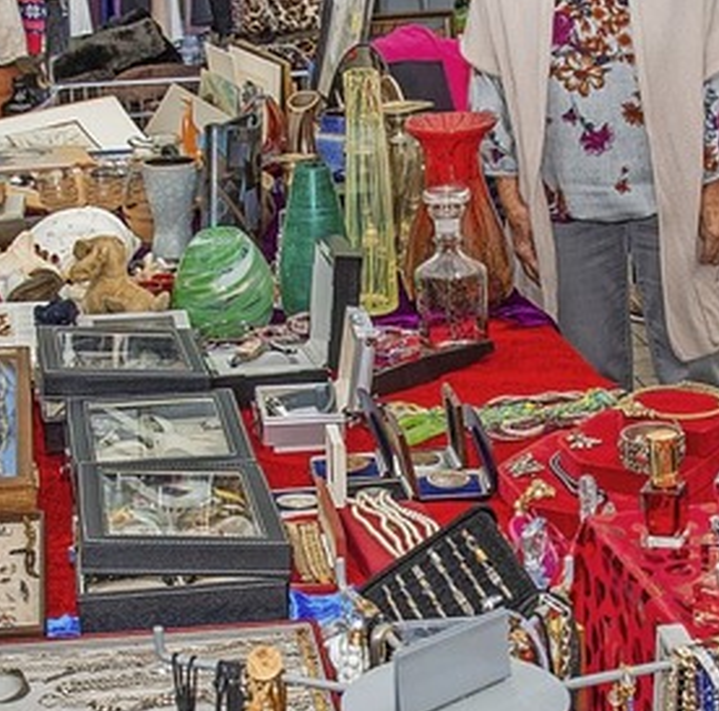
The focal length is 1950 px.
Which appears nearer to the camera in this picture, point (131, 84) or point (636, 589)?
point (636, 589)

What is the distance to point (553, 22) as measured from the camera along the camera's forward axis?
10.3 feet

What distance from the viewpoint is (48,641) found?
80.2 inches

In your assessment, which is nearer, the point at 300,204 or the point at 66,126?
the point at 300,204

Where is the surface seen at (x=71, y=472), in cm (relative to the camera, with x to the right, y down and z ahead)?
(-34, 14, 235)

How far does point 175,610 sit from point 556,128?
56.4 inches

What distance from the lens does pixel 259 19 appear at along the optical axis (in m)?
6.82

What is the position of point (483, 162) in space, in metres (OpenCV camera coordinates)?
(0.21, -0.32, 3.24)

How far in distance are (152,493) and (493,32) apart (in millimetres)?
1292

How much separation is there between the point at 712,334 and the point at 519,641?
6.56 ft

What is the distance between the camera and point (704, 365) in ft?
11.3

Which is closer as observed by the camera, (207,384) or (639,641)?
(639,641)

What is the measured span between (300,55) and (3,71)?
142 cm

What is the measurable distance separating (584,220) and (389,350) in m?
0.52

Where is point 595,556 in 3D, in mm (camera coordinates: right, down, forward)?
(244, 207, 2022)

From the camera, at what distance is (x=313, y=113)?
344 cm

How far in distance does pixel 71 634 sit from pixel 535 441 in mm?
727

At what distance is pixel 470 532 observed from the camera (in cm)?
182

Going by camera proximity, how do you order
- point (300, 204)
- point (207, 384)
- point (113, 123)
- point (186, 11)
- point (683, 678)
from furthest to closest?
point (186, 11) → point (113, 123) → point (300, 204) → point (207, 384) → point (683, 678)

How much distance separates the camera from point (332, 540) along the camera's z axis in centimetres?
228

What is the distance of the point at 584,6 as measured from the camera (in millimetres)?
3133

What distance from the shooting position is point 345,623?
161cm

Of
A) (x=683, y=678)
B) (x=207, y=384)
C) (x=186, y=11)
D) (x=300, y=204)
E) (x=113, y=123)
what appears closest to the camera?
(x=683, y=678)
